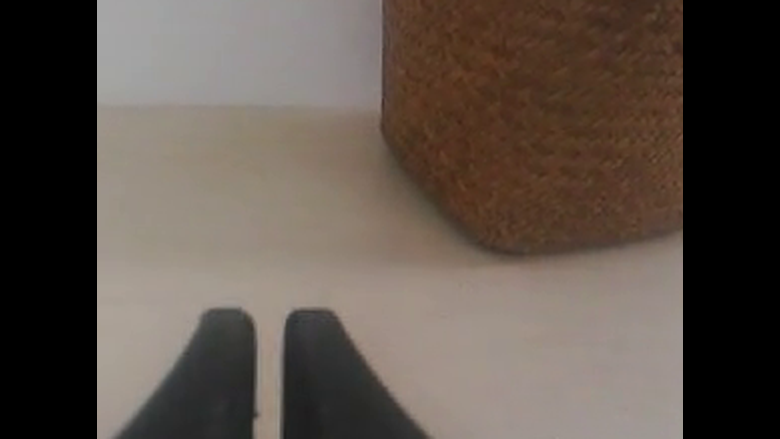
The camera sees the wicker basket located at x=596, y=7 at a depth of 46.9 cm.
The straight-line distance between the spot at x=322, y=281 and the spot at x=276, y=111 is 22.0 cm.
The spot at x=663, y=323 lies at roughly 51.2 cm from the camera.
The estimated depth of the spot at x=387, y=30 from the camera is 57.4 cm.
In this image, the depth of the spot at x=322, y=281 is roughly 50.9 cm.
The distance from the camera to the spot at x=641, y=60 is 49.0 cm.
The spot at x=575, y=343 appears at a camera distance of 48.9 cm.
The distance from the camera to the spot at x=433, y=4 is 50.9 cm.
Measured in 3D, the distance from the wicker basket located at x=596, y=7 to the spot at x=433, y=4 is 8.4 cm.
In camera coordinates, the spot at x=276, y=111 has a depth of 69.4 cm.
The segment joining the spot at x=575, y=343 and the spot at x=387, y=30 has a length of 20.9 cm.
